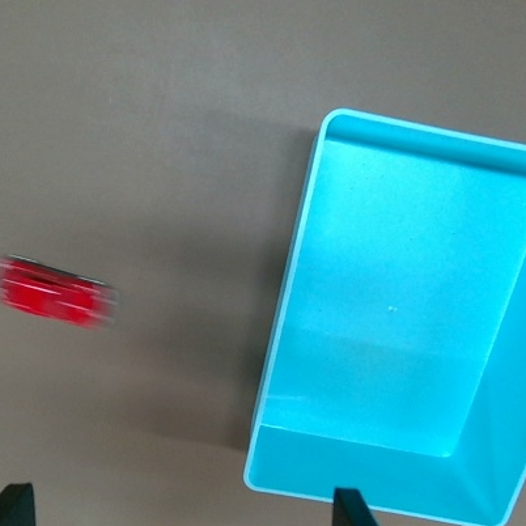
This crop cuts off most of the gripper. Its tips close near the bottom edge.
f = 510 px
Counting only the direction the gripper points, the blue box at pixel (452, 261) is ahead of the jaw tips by 32.8 cm.
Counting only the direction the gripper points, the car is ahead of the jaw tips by 34.8 cm.
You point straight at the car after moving 17.6 cm left and 4.9 cm up.
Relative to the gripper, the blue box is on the right.
